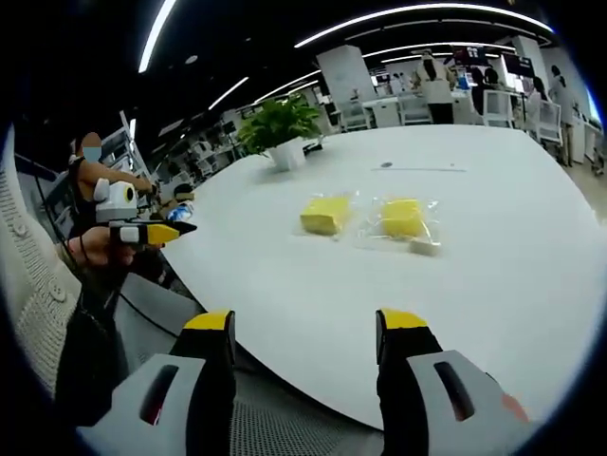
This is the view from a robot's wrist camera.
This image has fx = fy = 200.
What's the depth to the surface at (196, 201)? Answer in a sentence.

The surface at (196, 201) sits 118.4 cm from the camera.

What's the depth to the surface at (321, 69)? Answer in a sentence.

The surface at (321, 69) sits 447.5 cm from the camera.

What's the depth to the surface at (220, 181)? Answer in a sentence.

The surface at (220, 181) sits 136.7 cm from the camera.

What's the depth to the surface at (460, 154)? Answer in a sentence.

The surface at (460, 154) sits 47.6 cm from the camera.

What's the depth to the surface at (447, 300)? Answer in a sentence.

The surface at (447, 300) sits 19.6 cm from the camera.

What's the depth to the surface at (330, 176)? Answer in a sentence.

The surface at (330, 176) sits 66.0 cm from the camera.

